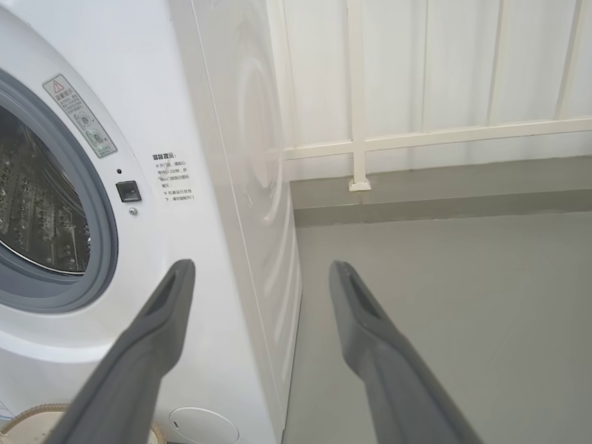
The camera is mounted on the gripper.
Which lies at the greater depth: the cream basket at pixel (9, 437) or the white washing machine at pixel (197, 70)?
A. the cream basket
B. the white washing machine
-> A.
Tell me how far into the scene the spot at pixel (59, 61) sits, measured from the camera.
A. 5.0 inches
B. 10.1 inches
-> B.
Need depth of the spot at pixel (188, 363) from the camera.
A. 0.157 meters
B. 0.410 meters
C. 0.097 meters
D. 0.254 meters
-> B.
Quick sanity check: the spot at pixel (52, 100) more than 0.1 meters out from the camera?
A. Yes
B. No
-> A.
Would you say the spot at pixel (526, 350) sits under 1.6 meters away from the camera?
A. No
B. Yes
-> B.
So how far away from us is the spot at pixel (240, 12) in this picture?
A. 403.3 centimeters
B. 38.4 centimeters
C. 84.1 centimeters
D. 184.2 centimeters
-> B.
